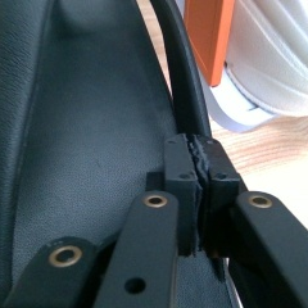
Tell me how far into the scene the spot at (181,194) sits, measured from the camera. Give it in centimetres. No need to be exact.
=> ~8 centimetres
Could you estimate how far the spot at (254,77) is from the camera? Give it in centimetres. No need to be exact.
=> ~16 centimetres
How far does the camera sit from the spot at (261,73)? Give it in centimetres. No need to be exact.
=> ~15 centimetres
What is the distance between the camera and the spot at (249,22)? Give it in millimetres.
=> ~146 millimetres
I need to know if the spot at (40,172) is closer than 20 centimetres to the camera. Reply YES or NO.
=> YES
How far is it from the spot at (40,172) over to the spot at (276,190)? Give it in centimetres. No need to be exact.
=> ~14 centimetres
